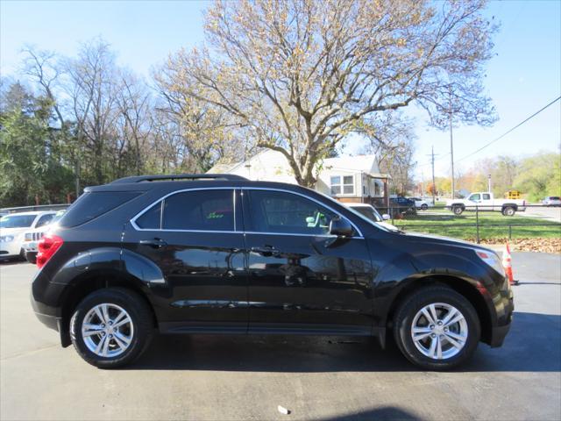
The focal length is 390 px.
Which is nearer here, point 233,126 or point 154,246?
point 154,246

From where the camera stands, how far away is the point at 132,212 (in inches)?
160

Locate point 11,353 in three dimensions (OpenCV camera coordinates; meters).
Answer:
(-3.08, 1.64, 4.52)

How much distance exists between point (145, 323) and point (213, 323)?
68cm

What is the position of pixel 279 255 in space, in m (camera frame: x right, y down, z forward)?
(-0.01, 0.44, 3.81)

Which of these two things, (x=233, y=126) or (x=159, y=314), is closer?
(x=159, y=314)

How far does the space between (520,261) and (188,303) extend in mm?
9759

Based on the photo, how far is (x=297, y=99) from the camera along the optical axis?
17891mm

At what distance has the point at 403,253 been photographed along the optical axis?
3.85m

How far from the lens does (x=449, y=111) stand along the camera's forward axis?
17.8 m

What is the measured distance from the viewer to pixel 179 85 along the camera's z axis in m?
19.3

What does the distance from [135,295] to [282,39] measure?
14919 mm

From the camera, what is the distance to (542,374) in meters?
3.80

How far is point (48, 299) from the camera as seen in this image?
396cm

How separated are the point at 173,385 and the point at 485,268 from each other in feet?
10.5

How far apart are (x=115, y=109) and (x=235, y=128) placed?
107ft

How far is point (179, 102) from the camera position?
26.3m

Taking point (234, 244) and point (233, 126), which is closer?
point (234, 244)

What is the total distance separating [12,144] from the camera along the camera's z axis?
33.8 metres

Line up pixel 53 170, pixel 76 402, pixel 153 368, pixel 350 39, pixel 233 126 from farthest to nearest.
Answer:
pixel 53 170 → pixel 233 126 → pixel 350 39 → pixel 153 368 → pixel 76 402

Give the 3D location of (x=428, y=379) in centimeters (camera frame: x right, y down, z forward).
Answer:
(140, 159, 372)

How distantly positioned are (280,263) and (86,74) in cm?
4741

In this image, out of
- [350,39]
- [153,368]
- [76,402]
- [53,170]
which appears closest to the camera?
[76,402]
